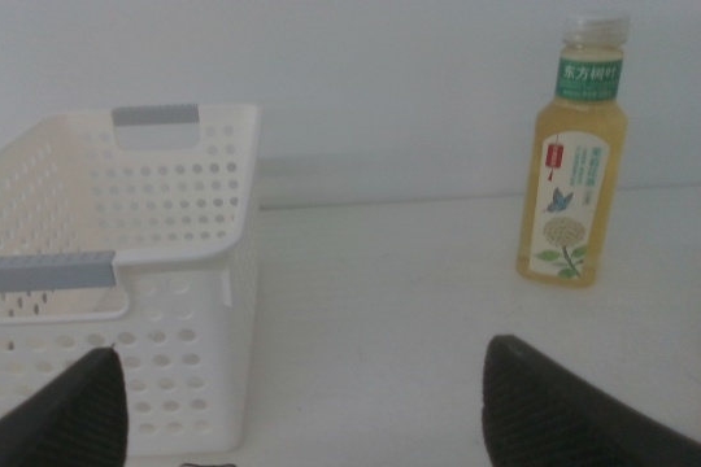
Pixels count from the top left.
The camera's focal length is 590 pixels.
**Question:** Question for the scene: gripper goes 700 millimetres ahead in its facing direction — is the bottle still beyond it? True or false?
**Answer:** False.

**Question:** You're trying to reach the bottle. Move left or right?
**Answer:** Right.

